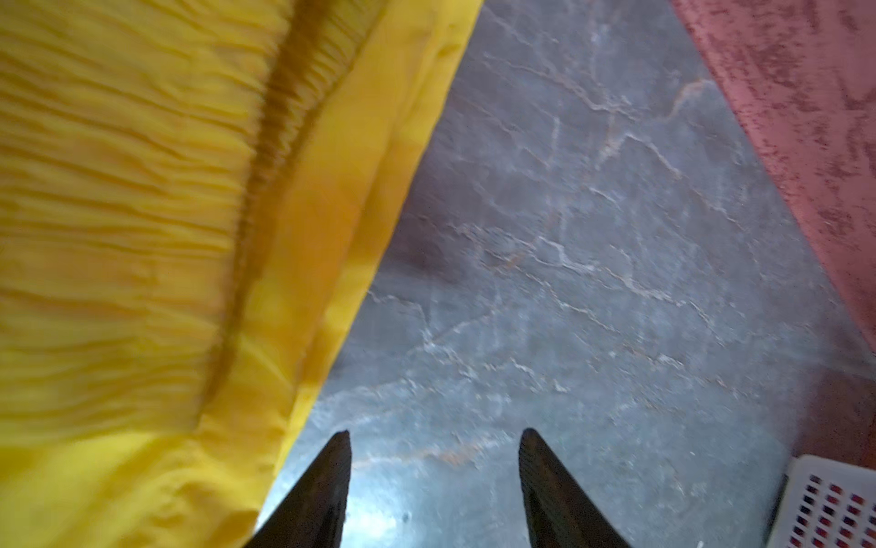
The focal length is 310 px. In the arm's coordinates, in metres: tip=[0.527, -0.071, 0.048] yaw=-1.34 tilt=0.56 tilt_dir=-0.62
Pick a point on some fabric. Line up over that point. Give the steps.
Fabric: at (214, 134)
Where the gripper would land: (394, 395)
Error right in the picture ≈ -0.051 m
Error up in the picture ≈ 0.083 m
Picture right, in the arm's axes = (cos(yaw), sin(yaw)) = (cos(-1.34), sin(-1.34)) = (0.229, -0.973)
Picture up, in the arm's axes = (-sin(yaw), cos(yaw)) = (0.973, 0.229)
Move = error right × picture right + error up × picture up = -0.051 × (0.229, -0.973) + 0.083 × (0.973, 0.229) = (0.069, 0.069) m
Goal = tip + move = (0.527, -0.071) + (0.069, 0.069) = (0.596, -0.002) m
Length of the move = √(0.069² + 0.069²) = 0.098 m
Lined up to begin with (within 0.02 m)? 0.098 ≥ 0.02, so no
